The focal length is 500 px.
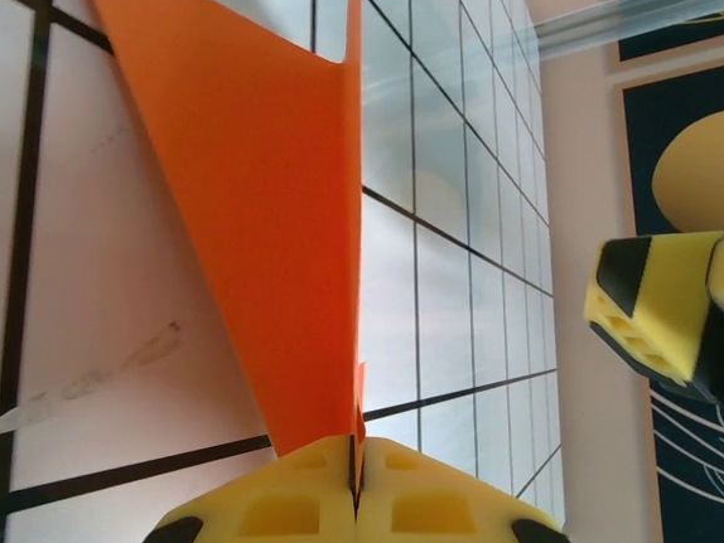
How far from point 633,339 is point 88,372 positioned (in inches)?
7.03

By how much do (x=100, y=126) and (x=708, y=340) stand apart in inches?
8.16

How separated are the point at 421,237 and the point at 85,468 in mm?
212

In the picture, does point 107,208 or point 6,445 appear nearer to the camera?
point 6,445

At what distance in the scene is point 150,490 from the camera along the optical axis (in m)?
0.117

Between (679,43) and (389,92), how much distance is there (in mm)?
667

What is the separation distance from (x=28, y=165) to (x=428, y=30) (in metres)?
0.284

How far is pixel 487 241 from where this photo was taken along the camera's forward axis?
1.351 feet

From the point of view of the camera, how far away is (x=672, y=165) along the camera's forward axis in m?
0.693

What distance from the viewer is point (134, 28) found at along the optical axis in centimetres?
12.2

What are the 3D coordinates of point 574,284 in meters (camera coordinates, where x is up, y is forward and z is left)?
(-0.018, 0.717, -0.303)

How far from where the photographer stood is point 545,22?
75.8cm

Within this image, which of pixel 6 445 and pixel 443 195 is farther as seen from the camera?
pixel 443 195

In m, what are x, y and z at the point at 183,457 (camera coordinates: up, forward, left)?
(-0.048, 0.126, 0.046)

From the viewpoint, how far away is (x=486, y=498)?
0.068 m

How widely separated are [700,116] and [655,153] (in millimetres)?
70

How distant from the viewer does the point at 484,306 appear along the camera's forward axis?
0.389 m

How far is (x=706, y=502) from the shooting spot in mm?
617

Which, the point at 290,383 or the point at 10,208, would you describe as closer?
the point at 10,208

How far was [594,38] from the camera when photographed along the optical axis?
750 millimetres

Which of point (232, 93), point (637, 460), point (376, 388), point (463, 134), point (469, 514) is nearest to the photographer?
point (469, 514)

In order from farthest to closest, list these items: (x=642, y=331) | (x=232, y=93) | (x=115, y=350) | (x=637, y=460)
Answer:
1. (x=637, y=460)
2. (x=642, y=331)
3. (x=232, y=93)
4. (x=115, y=350)

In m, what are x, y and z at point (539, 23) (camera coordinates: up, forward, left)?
(0.374, 0.760, -0.267)
